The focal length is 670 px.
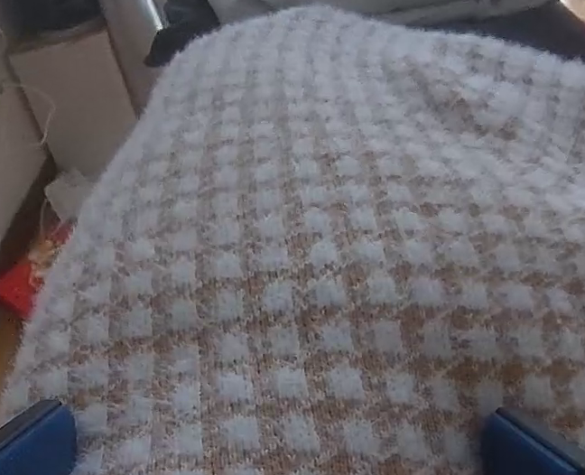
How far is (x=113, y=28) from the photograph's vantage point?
1.265m

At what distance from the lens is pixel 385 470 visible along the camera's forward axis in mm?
126

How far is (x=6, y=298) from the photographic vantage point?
1.121 meters

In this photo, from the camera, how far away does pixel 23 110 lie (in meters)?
1.335

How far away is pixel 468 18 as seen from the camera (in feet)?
1.268

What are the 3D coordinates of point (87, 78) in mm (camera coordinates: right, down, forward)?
(-416, -327, 1311)

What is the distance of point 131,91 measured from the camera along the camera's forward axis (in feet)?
4.414

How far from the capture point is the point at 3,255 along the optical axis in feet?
4.035

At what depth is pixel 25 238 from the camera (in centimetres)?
130.3

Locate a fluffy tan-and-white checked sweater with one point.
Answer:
(366,224)

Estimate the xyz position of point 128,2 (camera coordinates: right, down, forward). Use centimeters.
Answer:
(-31.6, -45.9, 123.7)
